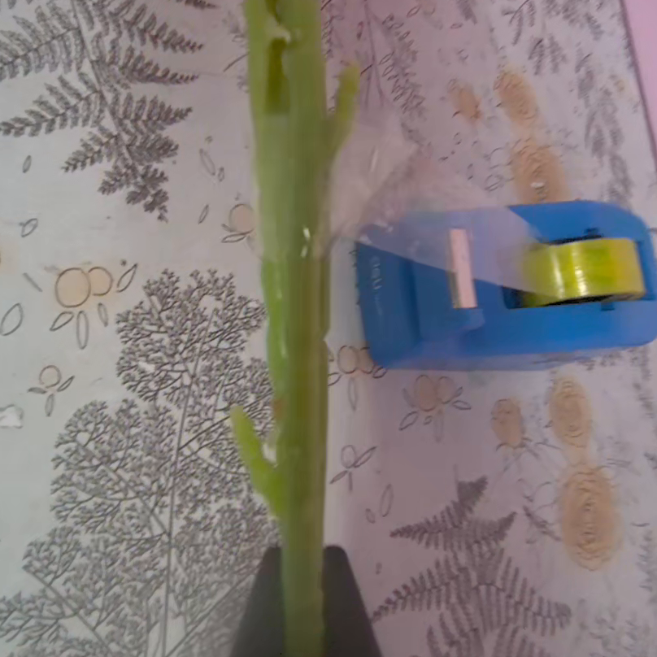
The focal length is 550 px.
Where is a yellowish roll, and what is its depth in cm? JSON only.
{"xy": [593, 267], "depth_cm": 19.2}
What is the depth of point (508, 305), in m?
0.203
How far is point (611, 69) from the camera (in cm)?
33.7
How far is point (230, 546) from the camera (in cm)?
16.9
